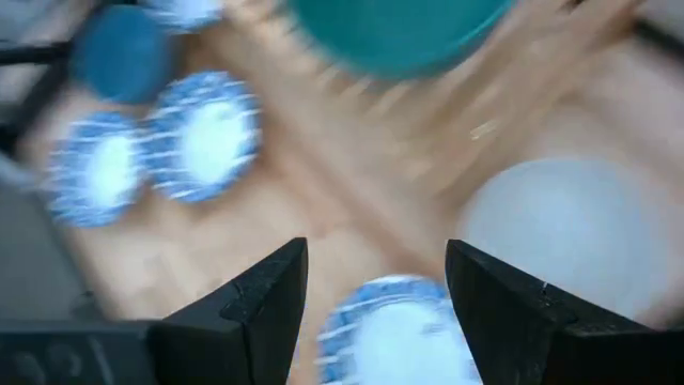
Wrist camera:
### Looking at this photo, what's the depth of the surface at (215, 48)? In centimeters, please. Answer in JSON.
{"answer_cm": 55.2}

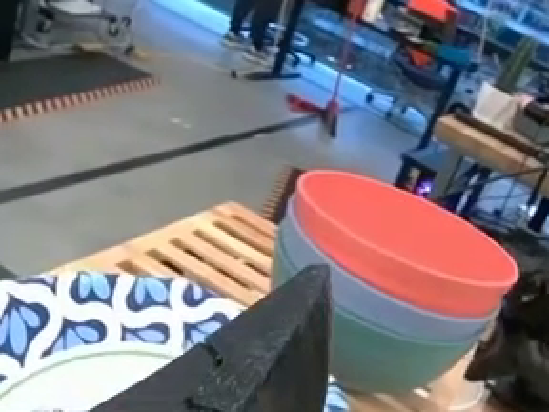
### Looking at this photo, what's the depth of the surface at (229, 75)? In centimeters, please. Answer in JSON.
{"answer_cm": 493.2}

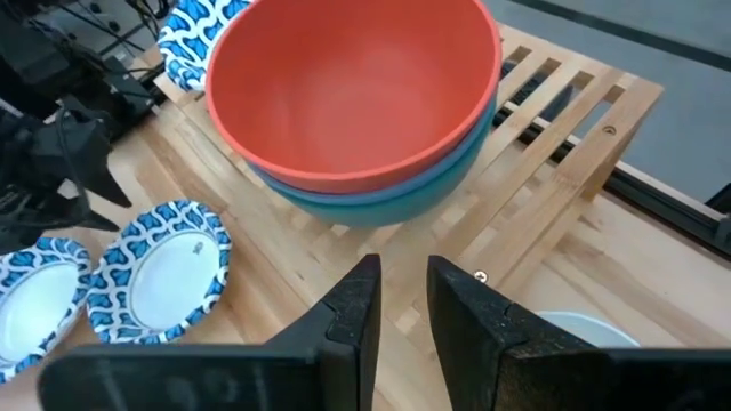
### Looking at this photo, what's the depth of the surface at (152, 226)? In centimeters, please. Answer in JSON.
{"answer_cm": 49.4}

